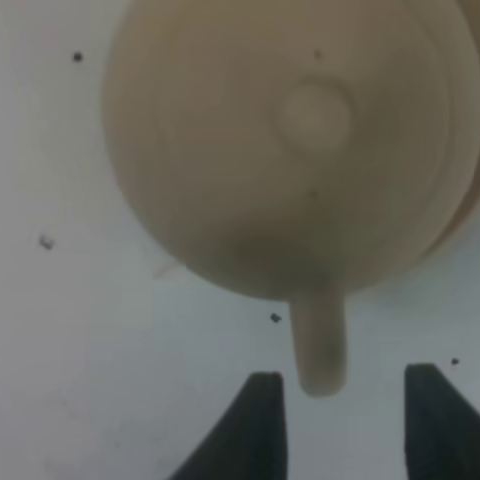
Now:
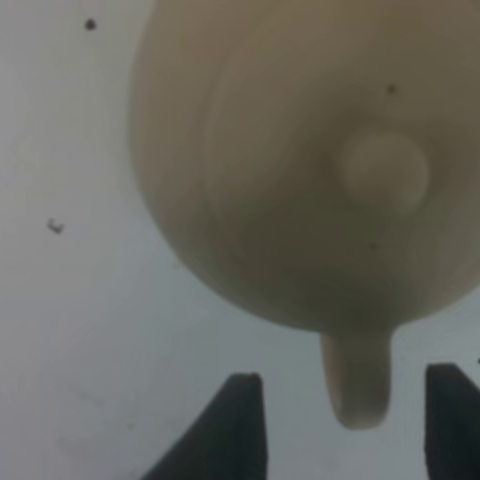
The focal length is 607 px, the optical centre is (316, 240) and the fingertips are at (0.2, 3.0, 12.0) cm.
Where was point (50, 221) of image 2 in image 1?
[41, 237]
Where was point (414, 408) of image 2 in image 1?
[397, 413]
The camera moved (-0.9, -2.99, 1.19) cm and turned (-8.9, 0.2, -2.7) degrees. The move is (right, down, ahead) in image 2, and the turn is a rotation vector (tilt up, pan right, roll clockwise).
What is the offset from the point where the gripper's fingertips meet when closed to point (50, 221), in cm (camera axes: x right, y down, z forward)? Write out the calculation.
Same point in image 1: (41, 237)
Lens distortion: small
With the camera's turn undone = (41, 237) rotated by (8.9, -0.2, 2.7) degrees = (37, 128)
Shift in y = 128 - 221 = -93 px
Pixels from centre = 128 - 240 = -112 px
Depth = (focal length · move down - pixels from centre · move ahead) / shift = (607 · (-2.99) - (-112) · 1.19) / (-93) = (-1814.93 - (-133.28)) / (-93) = -1681.65 / (-93) = 18.1 cm
Right of the camera = (x - centre x) · depth / focal length = (50 - 316) · 18.1 / 607 = -7.9 cm
Down from the camera = (y - centre y) · depth / focal length = (221 - 240) · 18.1 / 607 = -0.6 cm
From the fingertips = (right, down, depth) - fingertips = (-7.9, -0.6, 18.1) - (0.2, 3.0, 12.0) = (-8.1, -3.6, 6.1) cm
Is that point where the fingertips would close? no
